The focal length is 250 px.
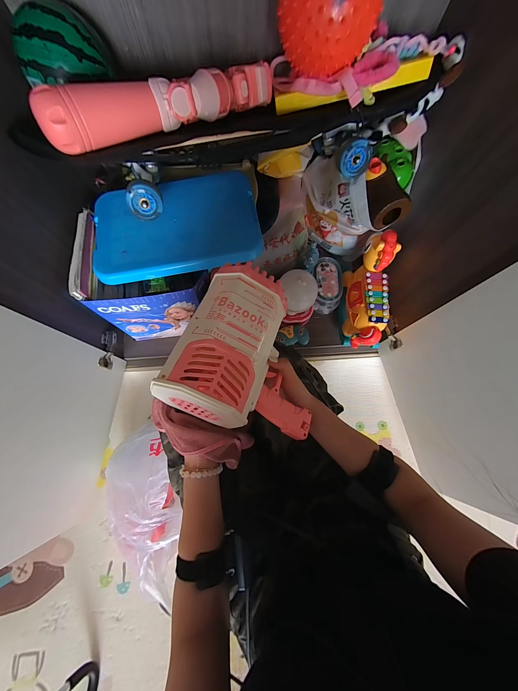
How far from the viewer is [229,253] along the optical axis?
56.2cm

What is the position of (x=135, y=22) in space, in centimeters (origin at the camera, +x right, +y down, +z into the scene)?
(-23.1, -60.3, 45.8)

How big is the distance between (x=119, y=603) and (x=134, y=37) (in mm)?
1306

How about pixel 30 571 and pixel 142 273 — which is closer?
pixel 142 273

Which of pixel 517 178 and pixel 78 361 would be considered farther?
pixel 78 361

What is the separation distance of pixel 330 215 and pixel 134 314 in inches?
22.17

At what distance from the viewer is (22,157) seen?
448mm

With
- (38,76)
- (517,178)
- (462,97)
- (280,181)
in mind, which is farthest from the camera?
(280,181)

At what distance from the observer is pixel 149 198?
18.77 inches

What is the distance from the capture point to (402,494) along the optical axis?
327mm

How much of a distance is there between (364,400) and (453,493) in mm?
303

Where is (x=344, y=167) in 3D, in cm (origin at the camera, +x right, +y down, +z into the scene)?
(18.3, -37.8, 52.2)

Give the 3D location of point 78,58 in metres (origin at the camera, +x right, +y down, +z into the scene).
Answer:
(-0.300, -0.478, 0.408)

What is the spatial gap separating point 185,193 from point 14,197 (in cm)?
30.4

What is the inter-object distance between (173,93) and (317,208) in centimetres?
39.1

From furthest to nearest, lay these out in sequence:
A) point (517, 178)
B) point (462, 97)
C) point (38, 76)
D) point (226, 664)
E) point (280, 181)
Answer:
point (280, 181), point (462, 97), point (38, 76), point (517, 178), point (226, 664)

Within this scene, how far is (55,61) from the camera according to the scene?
40.1cm

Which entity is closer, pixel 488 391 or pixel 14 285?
pixel 14 285

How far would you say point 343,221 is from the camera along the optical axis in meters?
0.634

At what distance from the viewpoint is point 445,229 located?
52.3 cm

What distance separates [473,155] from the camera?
44.4 cm

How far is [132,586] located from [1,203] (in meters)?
0.928

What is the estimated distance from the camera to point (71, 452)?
1.970 feet
